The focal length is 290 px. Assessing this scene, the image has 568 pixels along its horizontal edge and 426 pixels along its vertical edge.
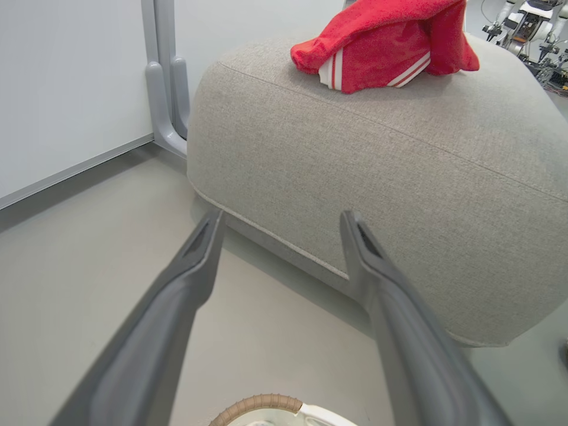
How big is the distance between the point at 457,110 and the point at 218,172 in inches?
12.84

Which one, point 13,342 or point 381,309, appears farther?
point 13,342

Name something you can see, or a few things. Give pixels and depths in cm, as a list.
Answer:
- red garment (386, 47): 29.8 cm
- seat (397, 178): 32.2 cm
- grey post (164, 77): 60.7 cm

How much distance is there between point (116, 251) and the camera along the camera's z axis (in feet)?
1.677

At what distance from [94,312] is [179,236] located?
191mm

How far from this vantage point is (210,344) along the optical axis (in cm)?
43.5

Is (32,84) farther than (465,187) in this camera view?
Yes

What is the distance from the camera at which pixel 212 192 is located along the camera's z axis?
475 mm

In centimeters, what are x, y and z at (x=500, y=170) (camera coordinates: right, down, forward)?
(22.3, -4.4, 29.9)

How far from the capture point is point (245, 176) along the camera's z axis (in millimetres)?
414

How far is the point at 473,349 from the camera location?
1.682 ft

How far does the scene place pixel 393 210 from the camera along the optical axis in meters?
0.335

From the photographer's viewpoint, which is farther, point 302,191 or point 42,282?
point 42,282

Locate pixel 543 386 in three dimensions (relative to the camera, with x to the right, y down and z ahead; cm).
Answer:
(44.1, 29.6, 48.7)

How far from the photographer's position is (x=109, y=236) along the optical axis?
0.531 meters

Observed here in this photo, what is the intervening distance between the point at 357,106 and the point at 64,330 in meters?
0.503

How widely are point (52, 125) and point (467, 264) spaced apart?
65.0 cm

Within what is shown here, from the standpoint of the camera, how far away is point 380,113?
0.330 metres
